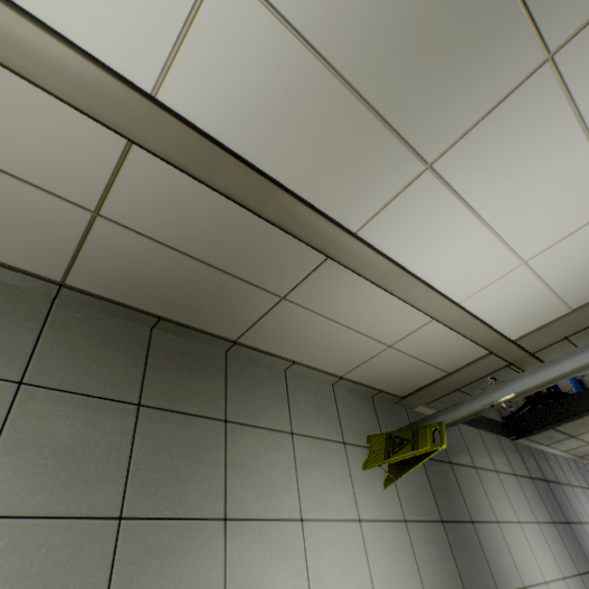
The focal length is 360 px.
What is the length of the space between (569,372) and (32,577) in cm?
308

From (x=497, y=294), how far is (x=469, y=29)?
1564 mm

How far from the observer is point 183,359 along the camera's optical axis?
6.93 feet

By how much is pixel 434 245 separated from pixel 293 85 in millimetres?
1075

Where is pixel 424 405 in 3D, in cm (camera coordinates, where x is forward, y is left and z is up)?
(350, -129, -111)

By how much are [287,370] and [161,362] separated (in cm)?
97

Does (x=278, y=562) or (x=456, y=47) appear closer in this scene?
(x=456, y=47)

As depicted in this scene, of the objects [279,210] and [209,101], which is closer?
[209,101]

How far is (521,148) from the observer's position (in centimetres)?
152

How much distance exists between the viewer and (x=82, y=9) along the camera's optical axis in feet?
3.43

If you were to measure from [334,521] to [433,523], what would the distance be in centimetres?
109

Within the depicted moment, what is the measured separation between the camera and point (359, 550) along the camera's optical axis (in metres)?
2.12

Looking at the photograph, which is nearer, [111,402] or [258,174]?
[258,174]

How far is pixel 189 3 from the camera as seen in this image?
1062mm

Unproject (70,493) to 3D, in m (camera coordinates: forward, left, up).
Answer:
(1.40, 0.89, -0.79)

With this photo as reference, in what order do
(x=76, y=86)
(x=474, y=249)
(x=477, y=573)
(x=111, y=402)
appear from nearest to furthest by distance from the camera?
(x=76, y=86) < (x=111, y=402) < (x=474, y=249) < (x=477, y=573)

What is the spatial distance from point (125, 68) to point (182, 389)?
1.50m

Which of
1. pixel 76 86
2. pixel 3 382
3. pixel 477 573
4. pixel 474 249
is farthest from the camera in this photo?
pixel 477 573

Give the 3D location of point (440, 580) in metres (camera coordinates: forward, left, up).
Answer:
(2.41, -1.03, -2.01)

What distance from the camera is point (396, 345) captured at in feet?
8.54

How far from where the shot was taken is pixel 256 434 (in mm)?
2133

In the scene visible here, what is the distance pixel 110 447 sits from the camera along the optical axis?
158cm

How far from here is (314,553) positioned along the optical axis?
6.29 ft
